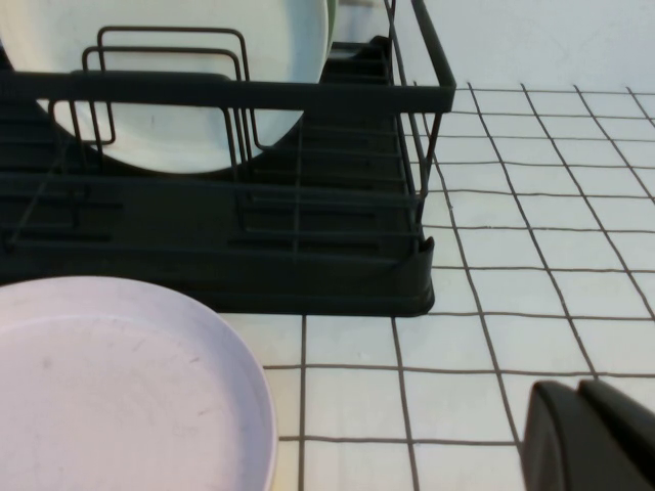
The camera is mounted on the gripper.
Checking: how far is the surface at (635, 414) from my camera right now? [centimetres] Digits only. 9.7
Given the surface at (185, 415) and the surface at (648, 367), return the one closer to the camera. surface at (185, 415)
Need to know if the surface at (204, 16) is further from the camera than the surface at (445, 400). yes
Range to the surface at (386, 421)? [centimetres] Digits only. 30.9
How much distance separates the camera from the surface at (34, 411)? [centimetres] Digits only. 29.2
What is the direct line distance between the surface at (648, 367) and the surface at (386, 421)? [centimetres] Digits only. 15.4
